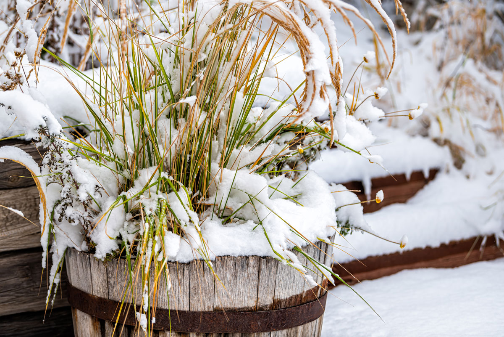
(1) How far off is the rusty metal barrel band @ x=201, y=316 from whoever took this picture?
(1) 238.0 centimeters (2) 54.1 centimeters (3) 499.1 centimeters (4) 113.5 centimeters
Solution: (4) 113.5 centimeters
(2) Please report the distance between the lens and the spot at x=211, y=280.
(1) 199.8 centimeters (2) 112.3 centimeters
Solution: (2) 112.3 centimeters
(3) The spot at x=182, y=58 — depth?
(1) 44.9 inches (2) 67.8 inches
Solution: (1) 44.9 inches
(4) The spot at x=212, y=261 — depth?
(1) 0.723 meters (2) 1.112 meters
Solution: (2) 1.112 meters
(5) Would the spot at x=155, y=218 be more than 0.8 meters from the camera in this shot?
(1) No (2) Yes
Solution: (2) Yes
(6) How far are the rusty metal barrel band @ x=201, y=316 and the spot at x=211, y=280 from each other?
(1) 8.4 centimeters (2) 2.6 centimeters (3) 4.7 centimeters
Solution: (1) 8.4 centimeters
